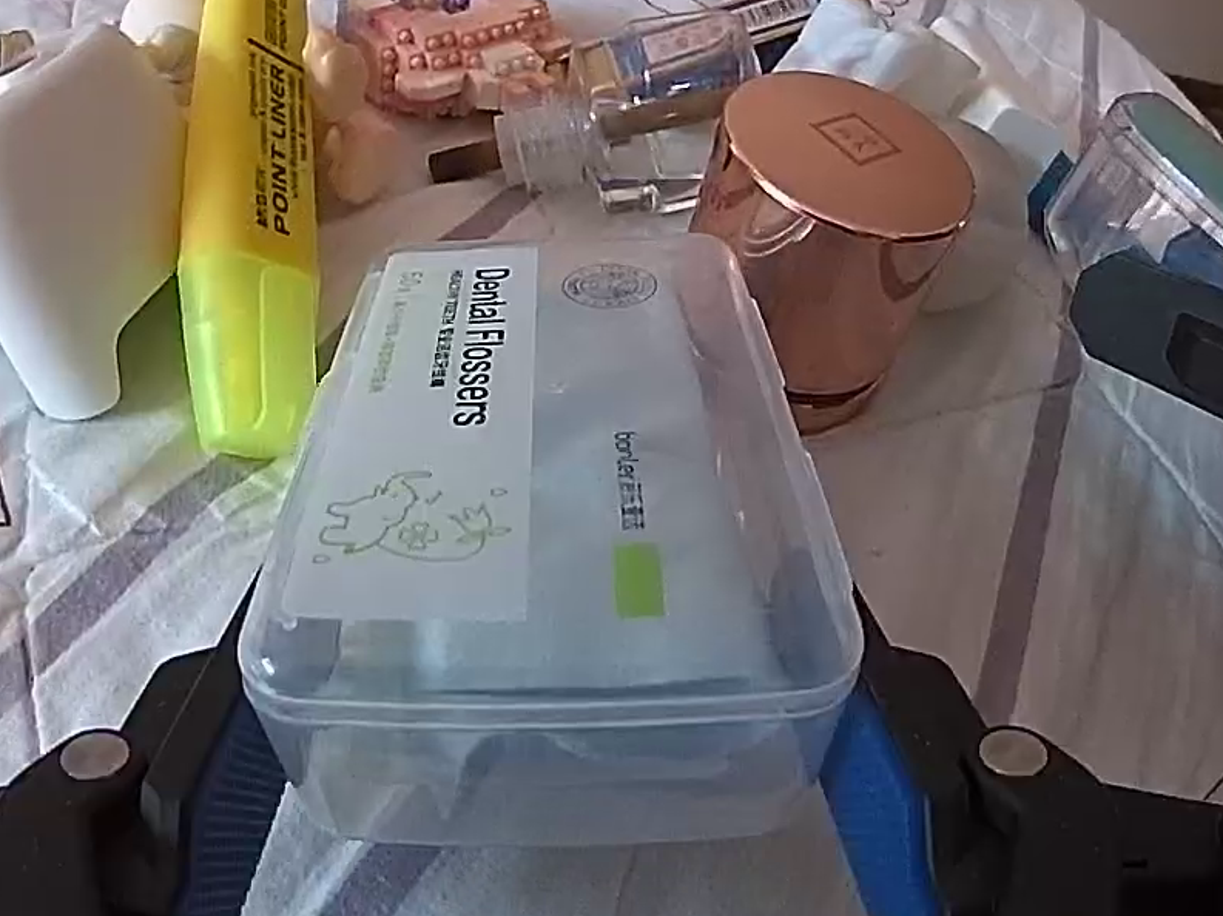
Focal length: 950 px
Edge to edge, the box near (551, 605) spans 0.06 meters.
